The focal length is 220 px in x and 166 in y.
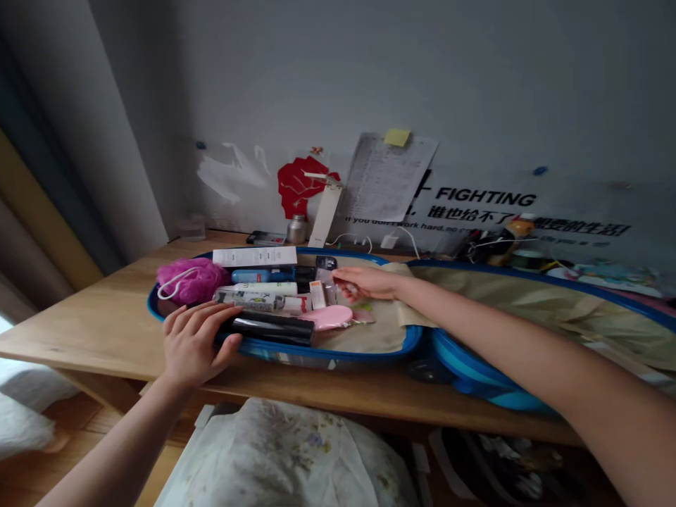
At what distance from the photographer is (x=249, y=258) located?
422 millimetres

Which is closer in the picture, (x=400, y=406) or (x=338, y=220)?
(x=400, y=406)

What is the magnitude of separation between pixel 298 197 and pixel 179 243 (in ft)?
1.46

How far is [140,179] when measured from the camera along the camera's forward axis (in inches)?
19.52

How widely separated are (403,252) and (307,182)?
497 millimetres

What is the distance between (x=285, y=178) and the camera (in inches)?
26.34

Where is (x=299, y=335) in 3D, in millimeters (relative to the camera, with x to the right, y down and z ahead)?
(-47, 130, 258)

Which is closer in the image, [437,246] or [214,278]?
[214,278]

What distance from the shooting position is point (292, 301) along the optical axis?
359mm

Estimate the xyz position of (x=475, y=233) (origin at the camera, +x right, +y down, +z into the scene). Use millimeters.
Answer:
(419, -80, 783)

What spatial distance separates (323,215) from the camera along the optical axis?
71.9 cm

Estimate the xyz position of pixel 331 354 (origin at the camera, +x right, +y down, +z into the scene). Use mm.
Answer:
(-10, 163, 267)

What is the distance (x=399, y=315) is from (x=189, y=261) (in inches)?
14.43

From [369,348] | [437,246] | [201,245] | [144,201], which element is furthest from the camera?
[437,246]

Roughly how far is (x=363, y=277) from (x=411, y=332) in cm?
11.6

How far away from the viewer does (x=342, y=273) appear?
1.260ft

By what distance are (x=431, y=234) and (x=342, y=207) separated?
13.31 inches

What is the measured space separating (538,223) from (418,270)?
0.57 m

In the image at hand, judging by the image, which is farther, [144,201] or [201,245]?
[201,245]

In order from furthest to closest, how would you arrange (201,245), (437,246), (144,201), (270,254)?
(437,246) → (201,245) → (144,201) → (270,254)

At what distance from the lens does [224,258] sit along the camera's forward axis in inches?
16.15

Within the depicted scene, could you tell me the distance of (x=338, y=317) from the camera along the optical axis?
0.34 metres

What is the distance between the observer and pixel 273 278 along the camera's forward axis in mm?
411
